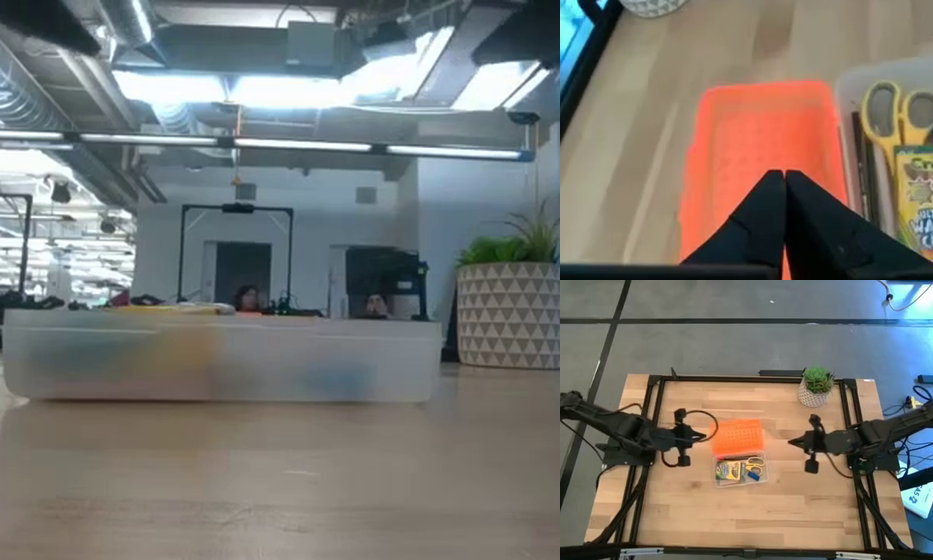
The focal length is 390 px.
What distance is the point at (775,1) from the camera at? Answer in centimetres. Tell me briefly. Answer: About 52.6 cm.
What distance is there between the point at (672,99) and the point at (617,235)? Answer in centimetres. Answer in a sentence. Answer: I'd say 17.5 cm.
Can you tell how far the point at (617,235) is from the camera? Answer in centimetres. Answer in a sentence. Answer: It's about 41.0 cm away.
